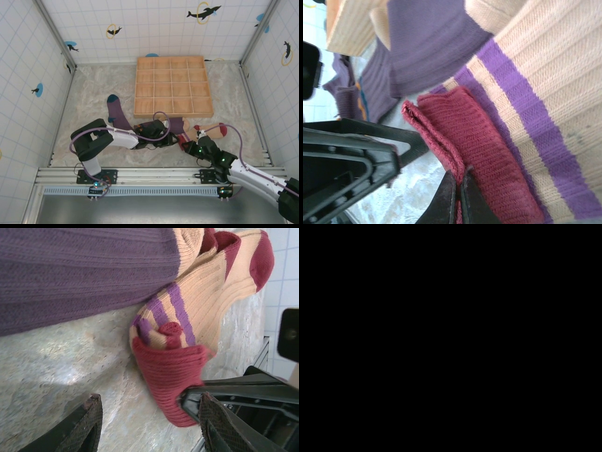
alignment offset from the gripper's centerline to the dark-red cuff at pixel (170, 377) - right: 1.1 cm and up: 0.4 cm
